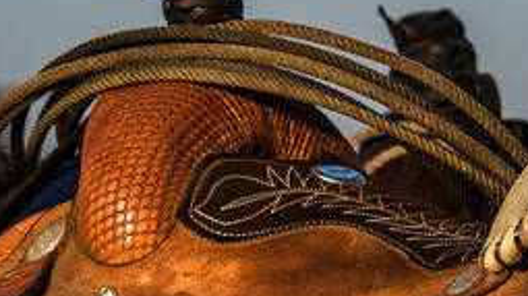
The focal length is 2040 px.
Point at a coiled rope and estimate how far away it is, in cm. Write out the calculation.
Location: (257, 71)
Opposite edges: (9, 92), (497, 116)
Apparent size = √((497 - 9)² + (116 - 92)²) = 489 px
Actual size ≈ 41.0 cm
Depth = focal length · actual size / apparent size = 2040 · 41.0 / 489 = 171.0 cm
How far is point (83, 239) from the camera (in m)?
1.546
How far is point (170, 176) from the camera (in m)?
1.548
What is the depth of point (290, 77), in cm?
166.4
